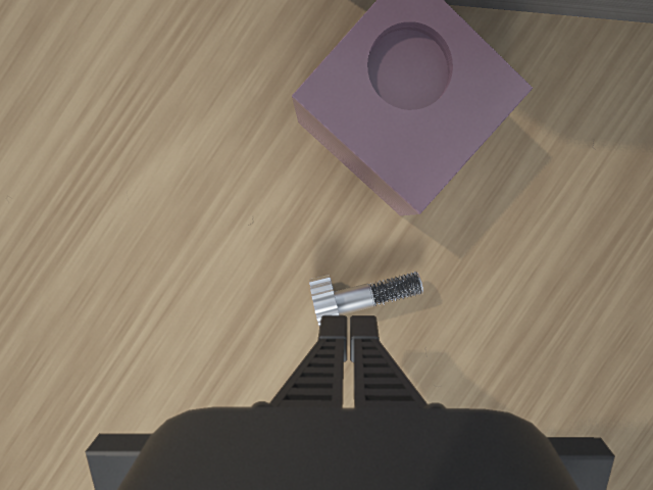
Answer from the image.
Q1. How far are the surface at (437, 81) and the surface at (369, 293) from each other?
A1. 10 centimetres

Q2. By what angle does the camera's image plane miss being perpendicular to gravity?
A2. 3 deg

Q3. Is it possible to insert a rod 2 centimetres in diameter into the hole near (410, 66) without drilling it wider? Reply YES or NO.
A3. YES

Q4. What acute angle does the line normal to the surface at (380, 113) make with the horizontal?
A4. 90 deg

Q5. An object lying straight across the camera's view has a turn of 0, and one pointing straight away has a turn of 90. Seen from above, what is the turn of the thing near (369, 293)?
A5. 14 deg

